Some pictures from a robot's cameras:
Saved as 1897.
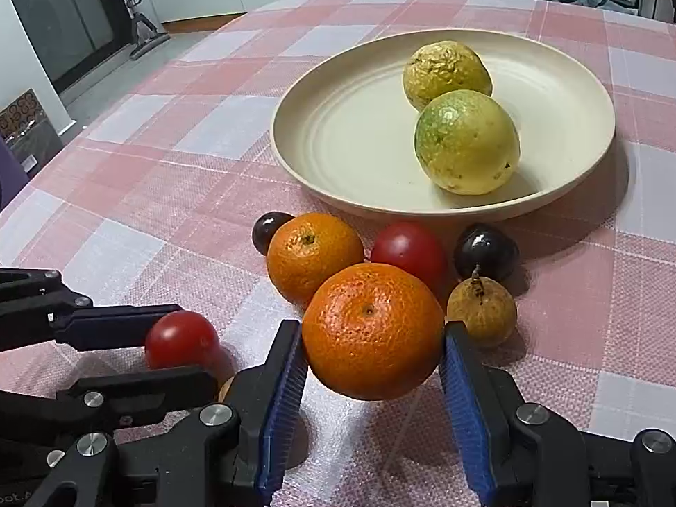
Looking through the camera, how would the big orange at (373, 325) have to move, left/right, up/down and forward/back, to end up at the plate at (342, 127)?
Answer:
left: 19 mm, then up: 87 mm, then forward: 161 mm
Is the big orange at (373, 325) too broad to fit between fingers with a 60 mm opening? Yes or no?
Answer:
no
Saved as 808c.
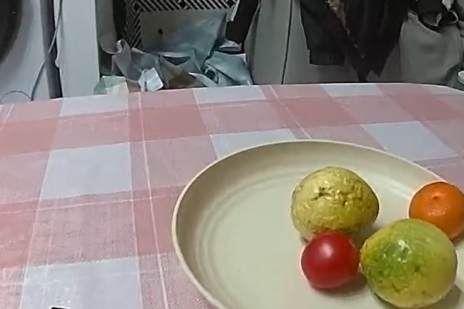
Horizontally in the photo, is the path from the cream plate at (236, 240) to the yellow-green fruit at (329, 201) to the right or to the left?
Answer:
right
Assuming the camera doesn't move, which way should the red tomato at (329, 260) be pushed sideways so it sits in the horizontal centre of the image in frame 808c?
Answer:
left
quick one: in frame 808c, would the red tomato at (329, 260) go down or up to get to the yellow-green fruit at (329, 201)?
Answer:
up
